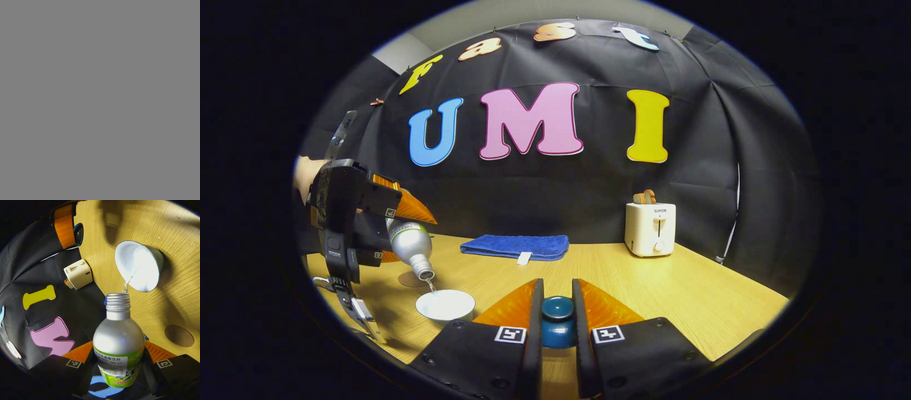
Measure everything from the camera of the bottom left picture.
In this picture, how far from the camera is point 61,252? (Unit: mm) Roughly is fine. Spell it out.

five hundred seventy-four millimetres

how far away is point 82,324 from the camera in this shot
(Unit: mm) Roughly is fine. Spell it out.

four hundred fifty-three millimetres

Which one is more distant from the lens: point 126,348 or point 56,350?

point 56,350

Give an estimate of the distance between point 89,312 and point 126,346. (Unit: mm) Roughly is fine. Spell it out.

four hundred thirty-three millimetres

What's nearer the camera in this picture, point 97,301 or point 126,346?

point 126,346

